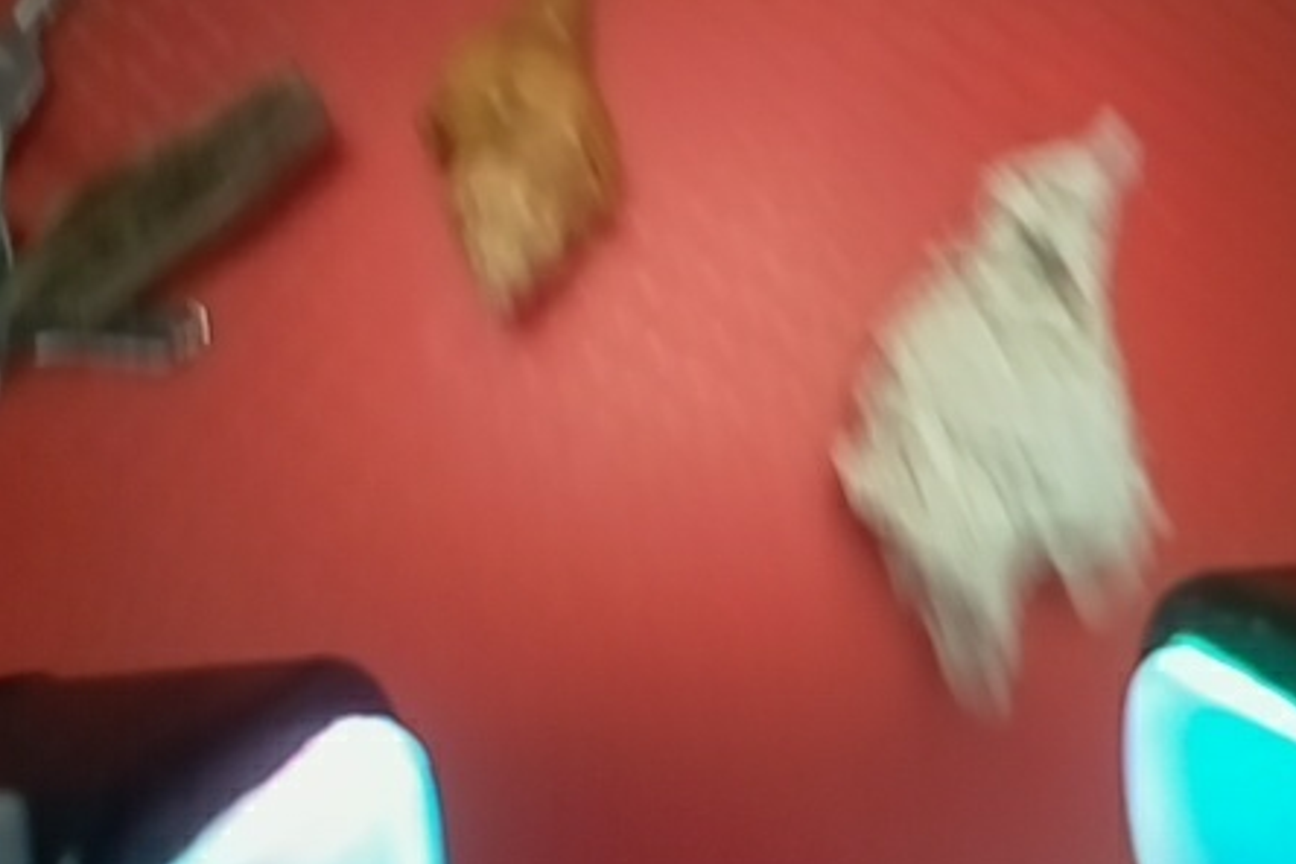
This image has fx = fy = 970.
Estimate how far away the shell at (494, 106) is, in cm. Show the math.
Physical size ≈ 2.8 cm
Edges: (428, 115), (599, 93)
Apparent size = √((599 - 428)² + (115 - 93)²) = 172 px
Depth = focal length × physical size / apparent size = 970 × 2.8 / 172 = 15.8 cm
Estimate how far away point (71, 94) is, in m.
0.170
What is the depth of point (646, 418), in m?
0.172
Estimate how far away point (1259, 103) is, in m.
0.191
